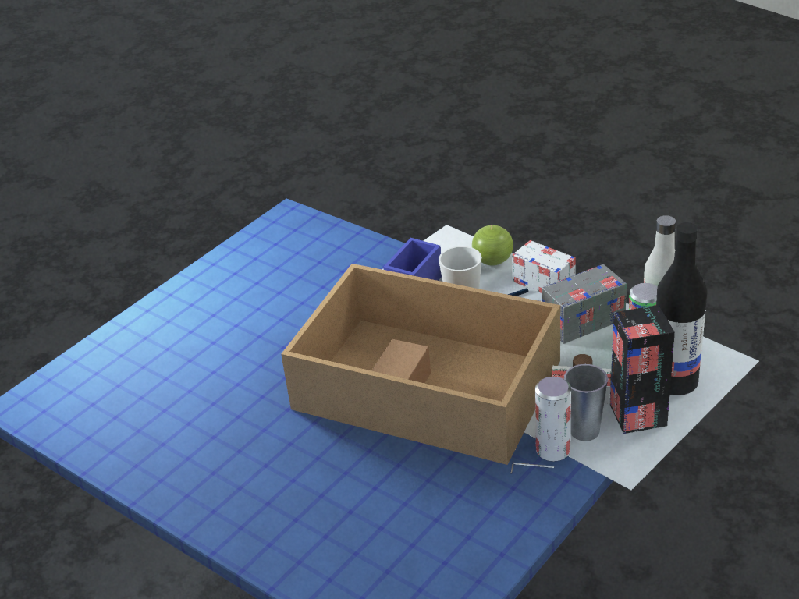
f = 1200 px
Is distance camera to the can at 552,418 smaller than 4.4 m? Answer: Yes.
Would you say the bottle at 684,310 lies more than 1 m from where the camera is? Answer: Yes.
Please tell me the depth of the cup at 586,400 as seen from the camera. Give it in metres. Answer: I'd estimate 1.81 m.
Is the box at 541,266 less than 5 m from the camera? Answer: Yes.
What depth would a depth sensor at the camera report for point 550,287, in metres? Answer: 2.06 m, roughly.
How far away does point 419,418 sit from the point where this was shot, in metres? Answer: 1.86 m from the camera.
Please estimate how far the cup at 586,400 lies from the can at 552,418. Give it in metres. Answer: My estimate is 0.07 m.
